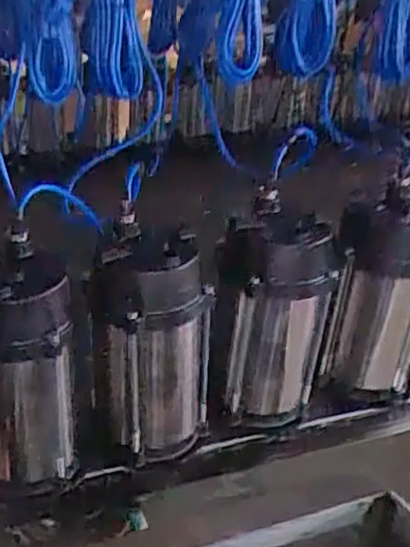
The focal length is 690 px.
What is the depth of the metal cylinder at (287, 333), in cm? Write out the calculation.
Endpoints: (275, 220), (274, 427)
Physical size: about 24.5 cm
Size in pixels = sqrt((275 - 274)^2 + (427 - 220)^2) = 207 px
Depth = focal length * physical size / size in pixels = 690 * 24.5 / 207 = 81.7 cm
